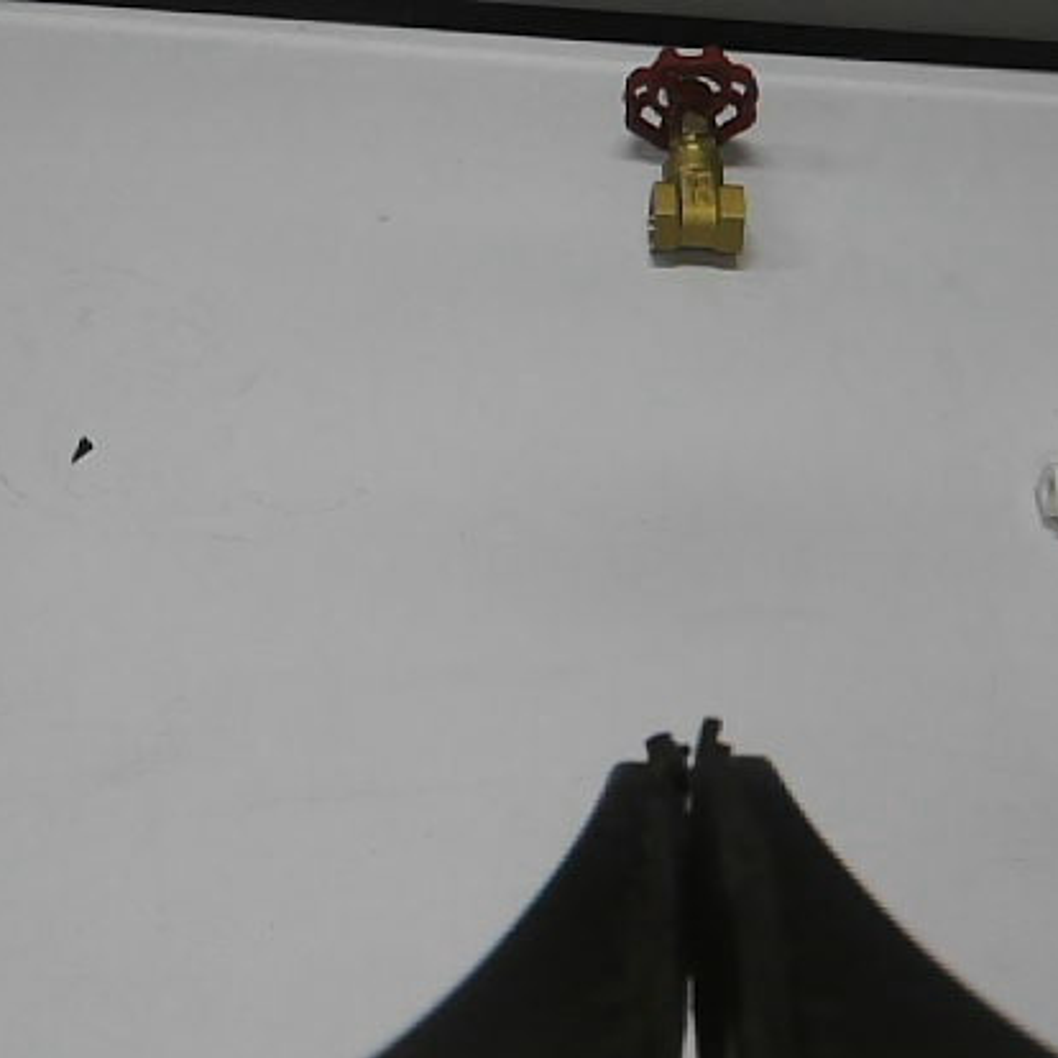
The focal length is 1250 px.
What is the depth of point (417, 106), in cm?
50.3
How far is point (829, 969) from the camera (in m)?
0.08
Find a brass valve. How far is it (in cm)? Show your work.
Pixel: (691, 103)
Edges: (692, 54), (692, 246)
Apparent size = 246 - 54 = 192 px
Actual size ≈ 7.4 cm
Depth = focal length × actual size / apparent size = 1250 × 7.4 / 192 = 48.2 cm
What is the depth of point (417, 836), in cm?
33.5
